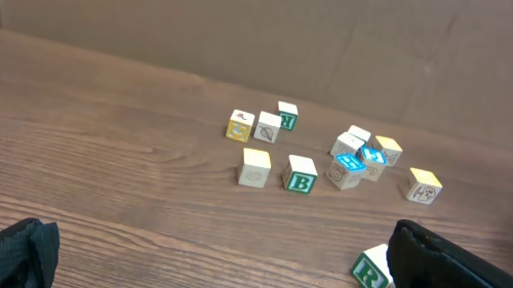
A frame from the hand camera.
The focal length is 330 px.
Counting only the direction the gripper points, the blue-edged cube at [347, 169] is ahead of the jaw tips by 268 millimeters.
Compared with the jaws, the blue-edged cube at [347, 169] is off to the right.
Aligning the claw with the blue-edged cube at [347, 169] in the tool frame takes 166 millimeters to the right and 159 millimeters down.
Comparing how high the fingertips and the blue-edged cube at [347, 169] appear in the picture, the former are lower.
